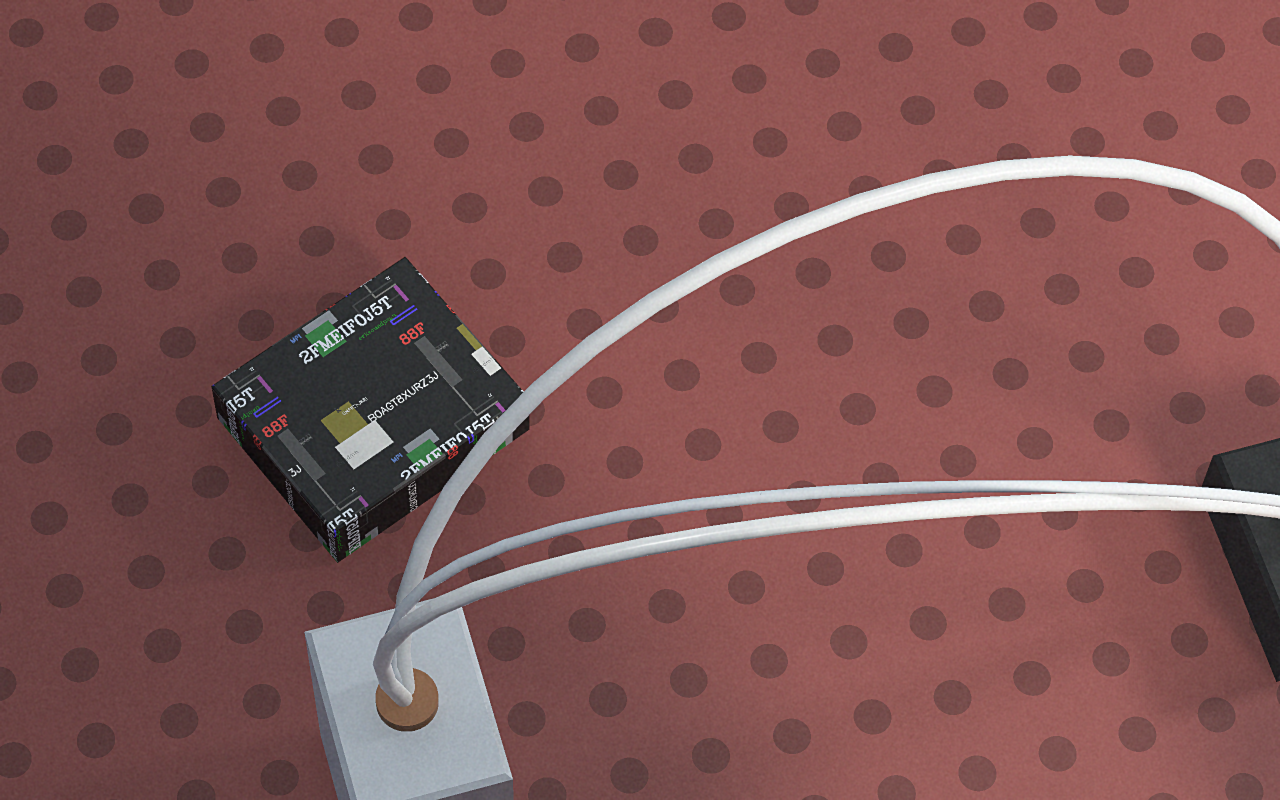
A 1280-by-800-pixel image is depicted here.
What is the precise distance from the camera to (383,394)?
51.00 inches

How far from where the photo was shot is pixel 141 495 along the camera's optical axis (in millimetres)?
1305

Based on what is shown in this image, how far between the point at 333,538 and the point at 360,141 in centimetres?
18.0

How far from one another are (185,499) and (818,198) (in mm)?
268

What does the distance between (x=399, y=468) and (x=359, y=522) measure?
0.079 ft

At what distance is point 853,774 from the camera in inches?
49.65

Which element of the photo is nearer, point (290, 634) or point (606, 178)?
point (290, 634)

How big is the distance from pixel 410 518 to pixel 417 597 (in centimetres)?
17.3

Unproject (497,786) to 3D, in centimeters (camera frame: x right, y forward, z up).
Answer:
(-4.6, 116.0, -12.5)

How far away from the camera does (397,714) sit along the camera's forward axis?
1.160 m

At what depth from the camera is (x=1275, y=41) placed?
1406 millimetres

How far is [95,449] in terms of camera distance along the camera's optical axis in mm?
1313

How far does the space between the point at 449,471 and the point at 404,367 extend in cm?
4.1

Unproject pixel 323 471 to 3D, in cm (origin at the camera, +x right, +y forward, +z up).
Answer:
(-11.3, 128.1, -2.6)

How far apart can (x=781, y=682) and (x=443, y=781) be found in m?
0.168

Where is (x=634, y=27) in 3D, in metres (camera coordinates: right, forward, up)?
(-0.002, 1.403, 0.146)

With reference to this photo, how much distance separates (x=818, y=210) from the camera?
110.4 cm

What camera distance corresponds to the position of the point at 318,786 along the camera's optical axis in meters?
1.255

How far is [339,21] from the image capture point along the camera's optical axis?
1401 millimetres

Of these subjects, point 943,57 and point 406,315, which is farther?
point 943,57
